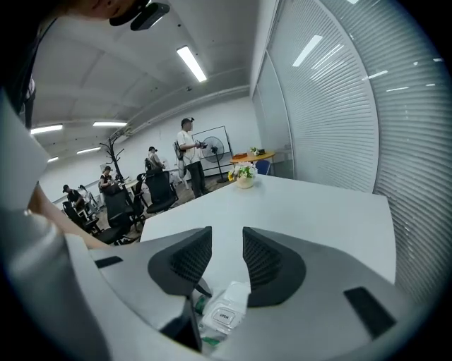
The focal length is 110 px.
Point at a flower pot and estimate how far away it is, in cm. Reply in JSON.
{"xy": [244, 183], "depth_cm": 73.7}
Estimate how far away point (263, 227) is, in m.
0.372
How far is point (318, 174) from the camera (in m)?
0.878
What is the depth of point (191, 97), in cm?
334.9
